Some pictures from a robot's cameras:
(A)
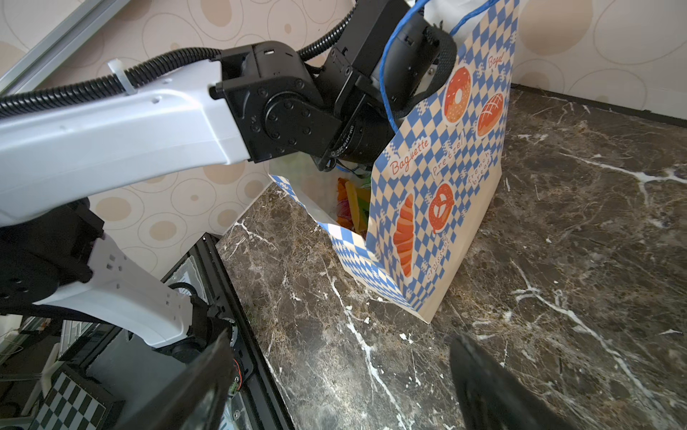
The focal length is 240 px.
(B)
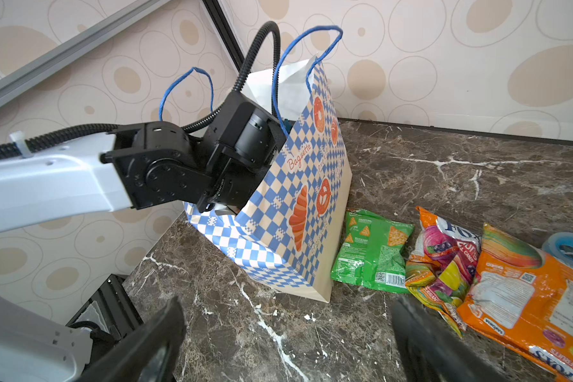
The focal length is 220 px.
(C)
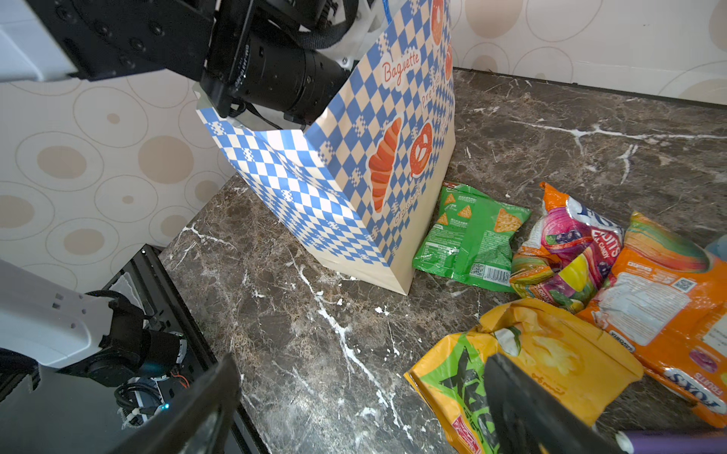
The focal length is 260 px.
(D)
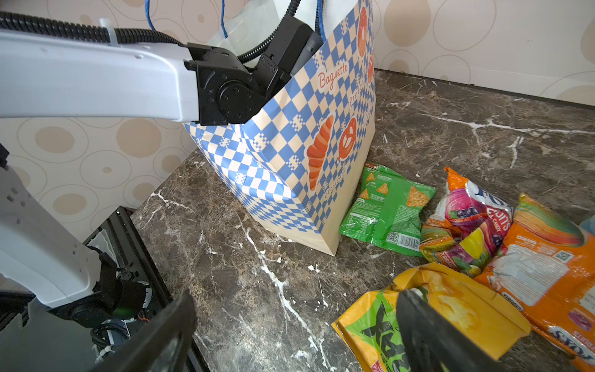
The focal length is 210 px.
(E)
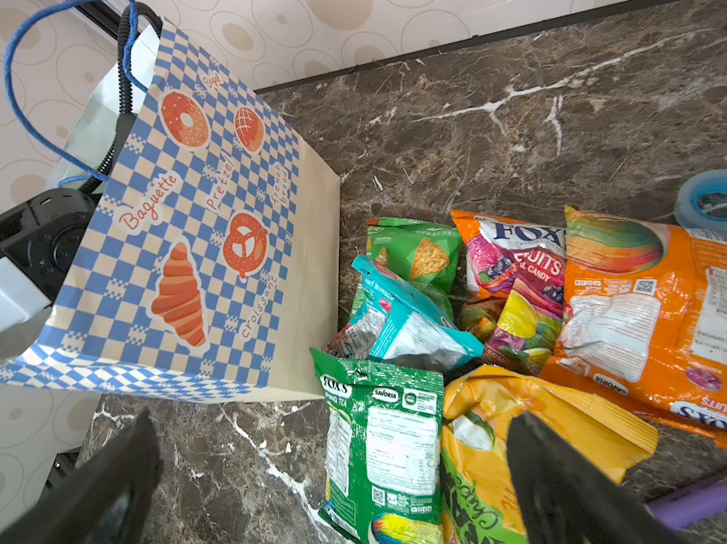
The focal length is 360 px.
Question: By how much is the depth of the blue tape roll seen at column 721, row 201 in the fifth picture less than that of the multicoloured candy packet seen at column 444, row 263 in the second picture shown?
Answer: 45 mm

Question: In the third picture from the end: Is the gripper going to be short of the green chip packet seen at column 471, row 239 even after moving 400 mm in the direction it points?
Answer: nope

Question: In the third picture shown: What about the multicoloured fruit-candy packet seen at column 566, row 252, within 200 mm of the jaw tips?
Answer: nope

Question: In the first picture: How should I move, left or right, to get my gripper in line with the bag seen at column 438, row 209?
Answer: right

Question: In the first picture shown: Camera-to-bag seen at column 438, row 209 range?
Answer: 258 mm

